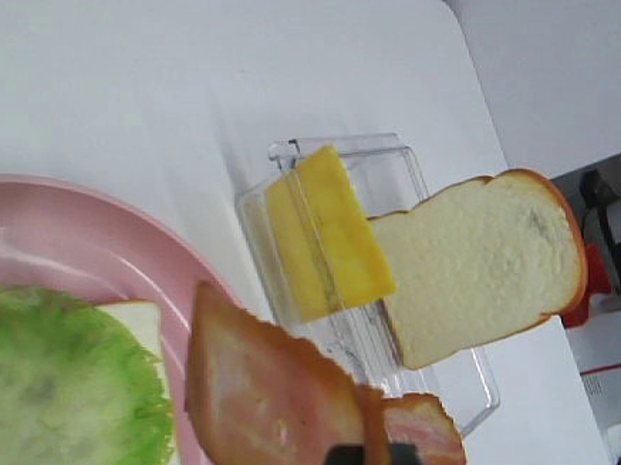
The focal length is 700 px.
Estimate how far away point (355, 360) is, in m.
0.366
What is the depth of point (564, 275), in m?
0.421
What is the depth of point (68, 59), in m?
0.332
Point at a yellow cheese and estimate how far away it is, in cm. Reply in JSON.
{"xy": [333, 259], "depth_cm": 35.9}
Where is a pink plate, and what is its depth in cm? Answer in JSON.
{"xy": [7, 231], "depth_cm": 27.3}
